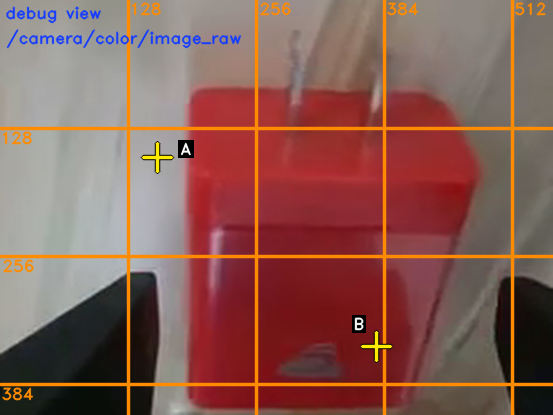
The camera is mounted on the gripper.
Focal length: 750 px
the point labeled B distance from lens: 13.8 centimeters
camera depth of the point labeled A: 14.6 centimeters
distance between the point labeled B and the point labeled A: 5.5 centimeters
